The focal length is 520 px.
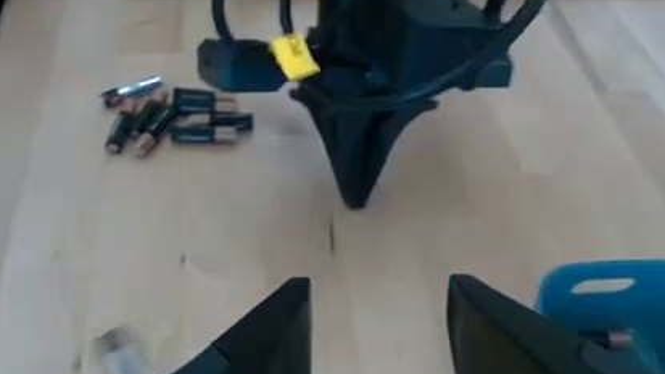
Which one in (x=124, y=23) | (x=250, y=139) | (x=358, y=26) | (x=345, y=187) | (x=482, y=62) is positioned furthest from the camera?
(x=124, y=23)

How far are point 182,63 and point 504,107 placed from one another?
0.253 m

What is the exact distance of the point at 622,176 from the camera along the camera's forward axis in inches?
14.97

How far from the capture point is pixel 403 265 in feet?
1.026

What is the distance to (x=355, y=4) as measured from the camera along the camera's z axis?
27.3cm

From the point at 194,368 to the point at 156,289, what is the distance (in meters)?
0.237

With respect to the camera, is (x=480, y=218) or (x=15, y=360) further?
(x=480, y=218)

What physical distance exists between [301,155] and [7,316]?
0.196 metres

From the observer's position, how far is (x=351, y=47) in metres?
0.279

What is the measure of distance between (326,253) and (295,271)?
0.022m

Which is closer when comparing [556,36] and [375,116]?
[375,116]

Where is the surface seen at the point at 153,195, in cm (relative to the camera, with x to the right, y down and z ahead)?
(-11.1, 0.6, 32.5)

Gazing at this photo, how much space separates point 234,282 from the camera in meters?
0.293

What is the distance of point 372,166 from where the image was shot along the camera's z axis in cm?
31.3

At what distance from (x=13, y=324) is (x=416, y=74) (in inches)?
9.43

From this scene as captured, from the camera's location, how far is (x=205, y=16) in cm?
44.8

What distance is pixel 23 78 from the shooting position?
0.380m

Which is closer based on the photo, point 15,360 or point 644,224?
point 15,360

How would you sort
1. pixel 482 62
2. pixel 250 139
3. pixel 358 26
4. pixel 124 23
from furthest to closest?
pixel 124 23 → pixel 250 139 → pixel 358 26 → pixel 482 62

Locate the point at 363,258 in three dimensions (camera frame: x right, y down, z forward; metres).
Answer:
(0.018, 0.043, 0.312)

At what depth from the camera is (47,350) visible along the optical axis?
0.257 m

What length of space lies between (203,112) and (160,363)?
17.5 cm

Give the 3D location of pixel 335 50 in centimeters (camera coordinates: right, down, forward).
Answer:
(0.2, -7.2, 28.2)
